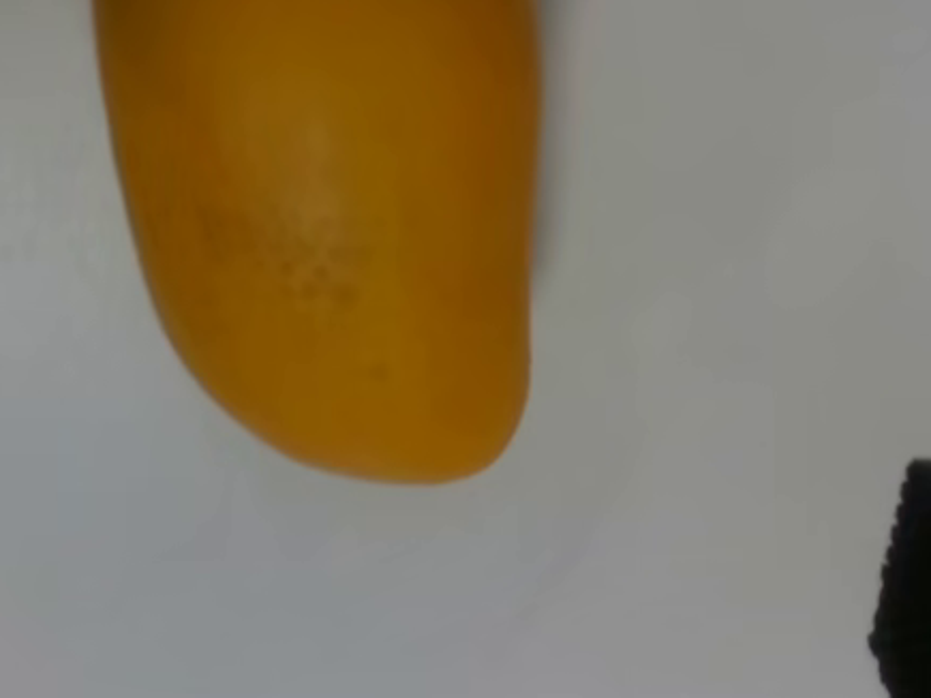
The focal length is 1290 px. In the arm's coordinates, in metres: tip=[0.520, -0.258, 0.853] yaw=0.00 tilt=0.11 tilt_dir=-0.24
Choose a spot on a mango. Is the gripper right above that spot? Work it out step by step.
Mango: pixel (315, 99)
Where the gripper would land: (312, 278)
Offset right in the image ≈ 0.001 m
Offset up in the image ≈ 0.025 m
Image right, in the arm's axes = (cos(yaw), sin(yaw)) = (cos(0.00), sin(0.00)) = (1.000, 0.000)
Image up, in the arm's axes = (-sin(yaw), cos(yaw)) = (0.000, 1.000)
Move = offset right × image right + offset up × image up = 0.001 × (1.000, 0.000) + 0.025 × (0.000, 1.000) = (0.001, 0.025) m
Goal = tip + move = (0.520, -0.258) + (0.001, 0.025) = (0.521, -0.233) m
Distance to move = √(0.001² + 0.025²) = 0.025 m
Lined up (within 0.02 m)? 0.025 ≥ 0.02, so no
